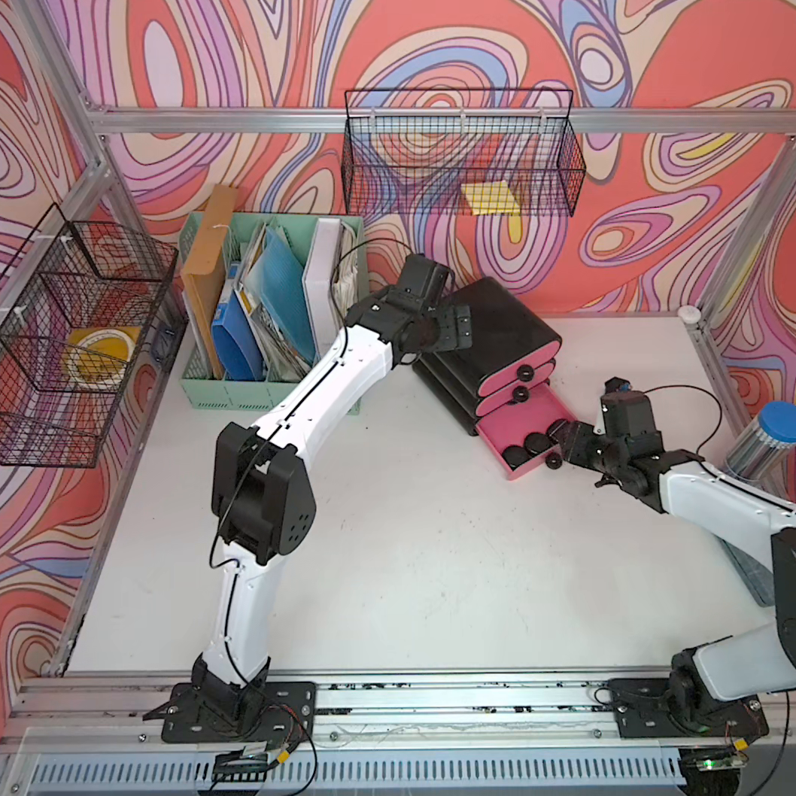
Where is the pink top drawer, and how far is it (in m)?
(525, 371), 0.929 m
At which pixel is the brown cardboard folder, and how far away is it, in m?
(205, 281), 0.823 m
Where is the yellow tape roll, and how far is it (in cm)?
(97, 356), 71.1 cm
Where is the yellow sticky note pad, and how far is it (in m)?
(493, 197), 0.930 m
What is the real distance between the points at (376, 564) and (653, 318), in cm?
82.2
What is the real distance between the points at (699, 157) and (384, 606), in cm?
93.7
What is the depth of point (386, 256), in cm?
115.6
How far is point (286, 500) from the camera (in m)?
0.519
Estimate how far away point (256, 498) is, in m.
0.558
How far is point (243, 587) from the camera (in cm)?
58.7
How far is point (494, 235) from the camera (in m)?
1.117
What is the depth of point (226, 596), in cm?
60.0
